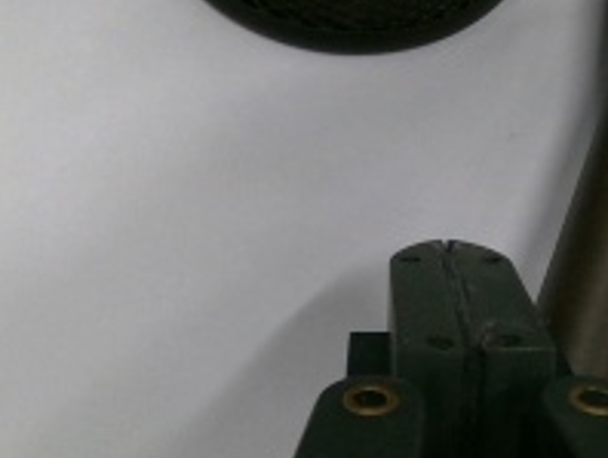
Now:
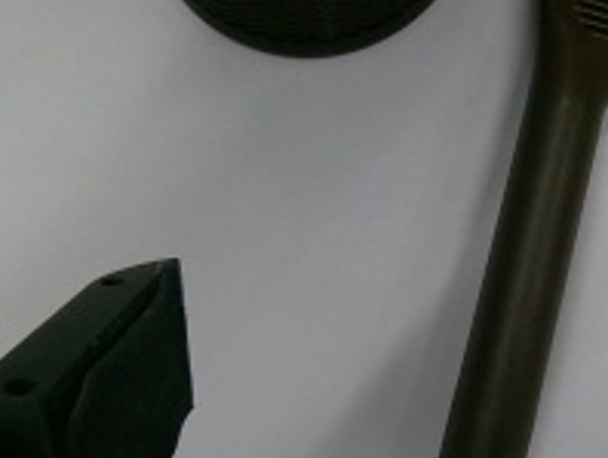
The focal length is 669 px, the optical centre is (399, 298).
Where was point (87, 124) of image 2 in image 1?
[5, 74]
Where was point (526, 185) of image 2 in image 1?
[593, 234]
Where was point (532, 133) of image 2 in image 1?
[604, 172]
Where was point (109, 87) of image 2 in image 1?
[48, 36]
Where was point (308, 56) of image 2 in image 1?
[317, 47]
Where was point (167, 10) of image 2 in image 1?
out of view
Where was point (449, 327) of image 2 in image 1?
hidden
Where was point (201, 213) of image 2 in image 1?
[130, 211]
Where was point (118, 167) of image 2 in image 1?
[31, 133]
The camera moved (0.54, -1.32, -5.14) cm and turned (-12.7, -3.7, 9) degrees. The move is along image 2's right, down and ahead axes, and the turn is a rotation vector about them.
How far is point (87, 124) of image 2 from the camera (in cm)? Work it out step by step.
Same point in image 1: (5, 74)
Lens distortion: small
Without the rotation = (5, 74) rotated by (12.7, 3.7, -9) degrees = (-15, -26)
Shift in y = -26 - 124 = -150 px
Pixels from centre = -26 - 298 = -324 px
Depth = (focal length * move down - pixels from centre * move ahead) / shift = (669 * (-1.32) - (-324) * (-5.14)) / (-150) = (-883.08 - 1665.36) / (-150) = -2548.44 / (-150) = 17.0 cm
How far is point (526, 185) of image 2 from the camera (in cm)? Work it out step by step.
Same point in image 1: (593, 234)
Lens distortion: small
Without the rotation = (593, 234) rotated by (12.7, 3.7, -9) degrees = (627, 40)
Shift in y = 40 - 185 = -145 px
Pixels from centre = 40 - 298 = -258 px
Depth = (focal length * move down - pixels from centre * move ahead) / shift = (669 * (-1.32) - (-258) * (-5.14)) / (-145) = (-883.08 - 1326.12) / (-145) = -2209.2 / (-145) = 15.2 cm
